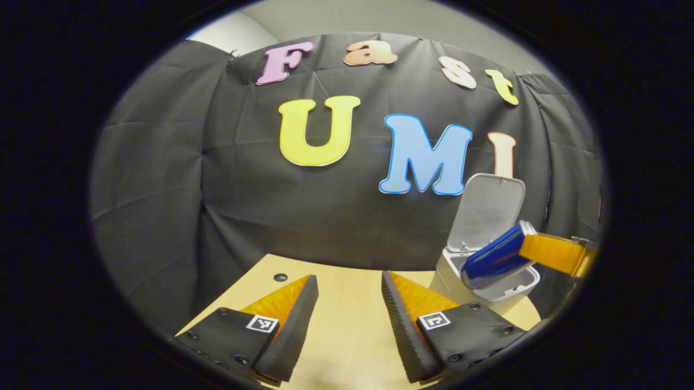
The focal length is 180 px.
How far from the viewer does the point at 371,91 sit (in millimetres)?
600

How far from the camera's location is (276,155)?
2.251 ft

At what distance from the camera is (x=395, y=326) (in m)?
0.08

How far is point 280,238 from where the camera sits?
766 millimetres

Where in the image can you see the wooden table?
(347,336)

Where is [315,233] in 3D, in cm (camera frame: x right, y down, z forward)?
(-14.1, 17.3, 74.2)

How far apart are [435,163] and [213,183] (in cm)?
109.2

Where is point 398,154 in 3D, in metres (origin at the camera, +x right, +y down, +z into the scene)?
(0.198, -0.195, 0.636)

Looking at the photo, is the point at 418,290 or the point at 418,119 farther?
the point at 418,119

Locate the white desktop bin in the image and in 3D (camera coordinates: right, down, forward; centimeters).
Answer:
(449, 275), at (22.0, 18.9, 29.4)

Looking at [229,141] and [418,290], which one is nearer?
[418,290]

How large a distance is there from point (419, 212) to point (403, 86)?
24.77 inches

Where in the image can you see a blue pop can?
(496, 260)

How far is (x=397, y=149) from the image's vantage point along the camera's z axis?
0.63 metres

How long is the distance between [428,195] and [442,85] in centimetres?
60.1

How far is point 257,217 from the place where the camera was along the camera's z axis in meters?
0.75

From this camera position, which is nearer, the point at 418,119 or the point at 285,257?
the point at 418,119

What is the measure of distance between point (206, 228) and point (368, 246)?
0.96 meters

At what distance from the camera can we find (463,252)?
357 mm

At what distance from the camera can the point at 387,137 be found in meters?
0.64
